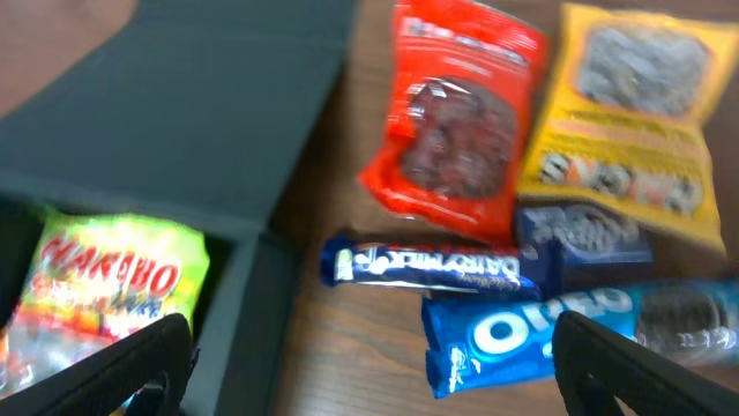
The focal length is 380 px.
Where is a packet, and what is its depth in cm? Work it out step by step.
Pixel: (440, 175)
Edge pixels: (391, 103), (525, 131)
Apparent size = sqrt((525 - 391)^2 + (131 - 103)^2) = 137 px
Physical size: about 9.1 cm
Depth = focal length * physical size / apparent size = 380 * 9.1 / 137 = 25.2 cm
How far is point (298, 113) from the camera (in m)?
0.246
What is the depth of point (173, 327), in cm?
8.9
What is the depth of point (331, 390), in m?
0.241
